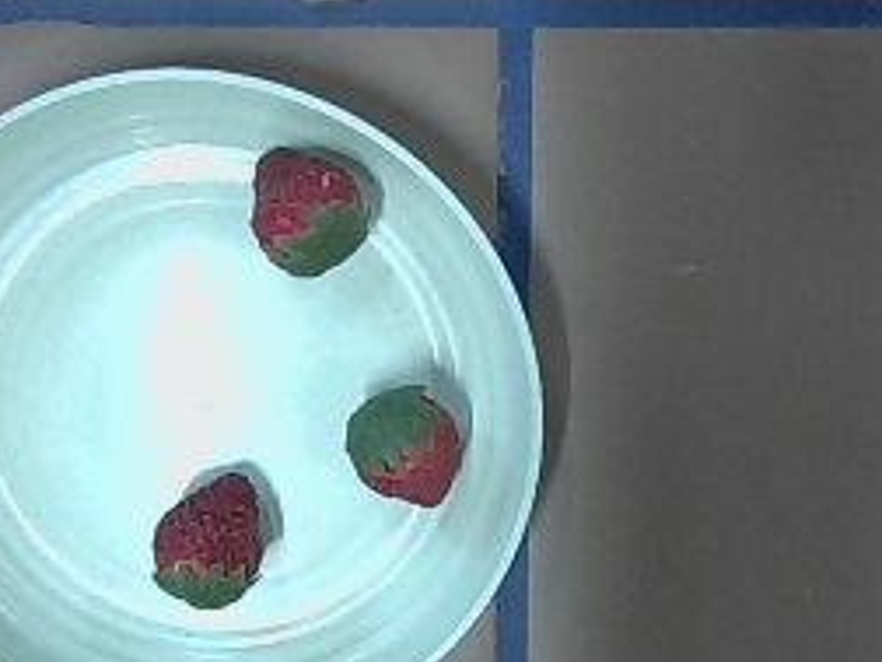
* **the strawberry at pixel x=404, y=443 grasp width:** 3.3 cm.
